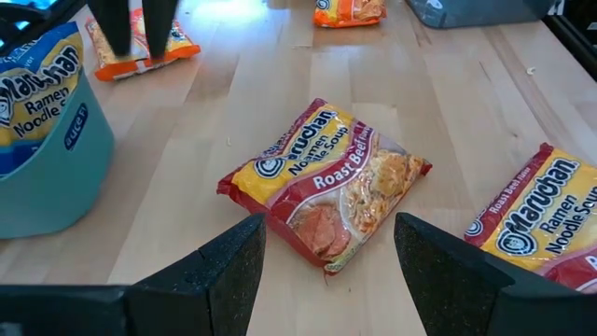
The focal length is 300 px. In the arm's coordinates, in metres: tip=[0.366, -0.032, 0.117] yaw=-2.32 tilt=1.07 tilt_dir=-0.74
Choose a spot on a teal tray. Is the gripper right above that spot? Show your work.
Teal tray: at (50, 188)
Spot straight below the gripper: (319, 321)
Gap right in the picture ~ -0.199 m
Gap up in the picture ~ 0.081 m
Picture right, in the arm's axes = (cos(yaw), sin(yaw)) = (cos(-2.32), sin(-2.32)) = (-0.681, -0.732)
Picture up, in the arm's axes = (-sin(yaw), cos(yaw)) = (0.732, -0.681)
Move = gap right * picture right + gap up * picture up = -0.199 * (-0.681, -0.732) + 0.081 * (0.732, -0.681) = (0.195, 0.091) m
Goal = tip + move = (0.366, -0.032) + (0.195, 0.091) = (0.561, 0.059) m
Distance to move = sqrt(0.195**2 + 0.091**2) = 0.215 m
Lined up (within 0.02 m)? 0.215 >= 0.02, so no
